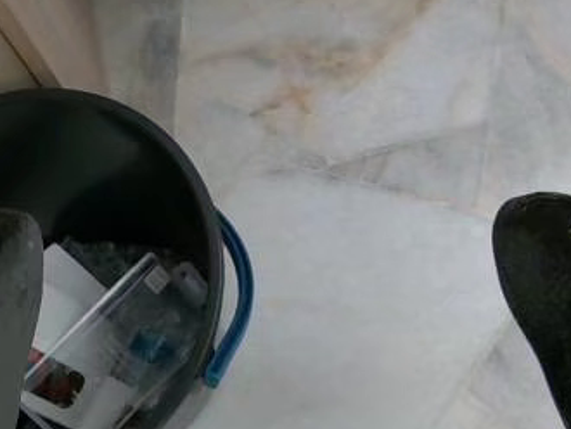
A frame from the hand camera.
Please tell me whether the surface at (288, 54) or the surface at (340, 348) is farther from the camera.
the surface at (288, 54)

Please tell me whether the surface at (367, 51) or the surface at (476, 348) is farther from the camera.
the surface at (367, 51)

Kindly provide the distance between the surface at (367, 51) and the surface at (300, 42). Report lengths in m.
0.077 meters

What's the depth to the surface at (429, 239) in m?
0.728 meters

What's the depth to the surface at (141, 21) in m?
0.833 meters

